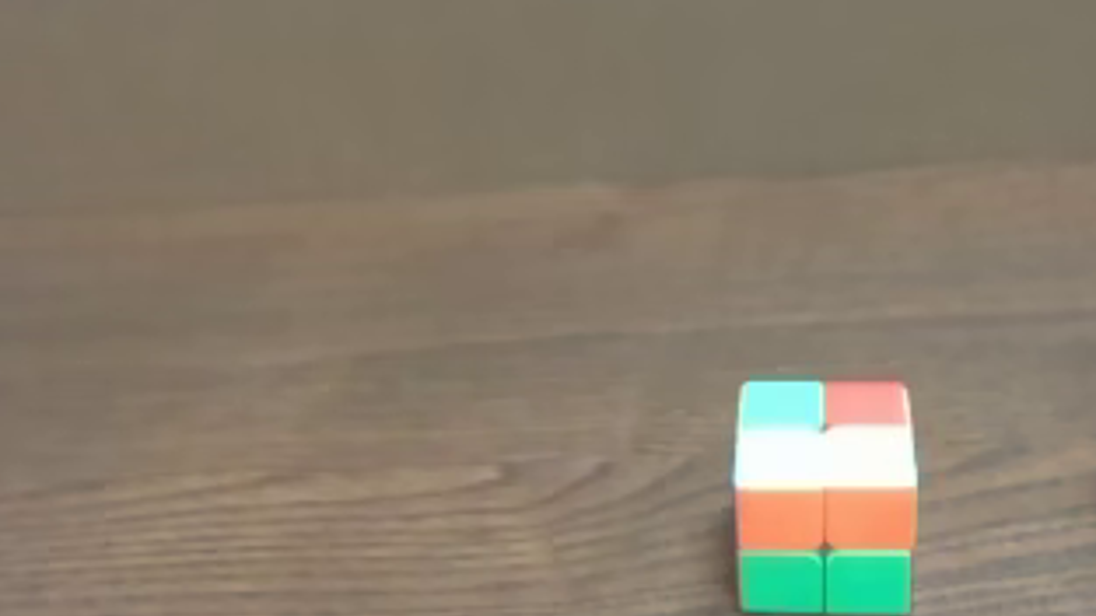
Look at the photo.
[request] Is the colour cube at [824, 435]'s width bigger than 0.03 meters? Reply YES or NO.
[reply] YES.
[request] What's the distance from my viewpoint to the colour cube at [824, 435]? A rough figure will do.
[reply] Approximately 32 centimeters.
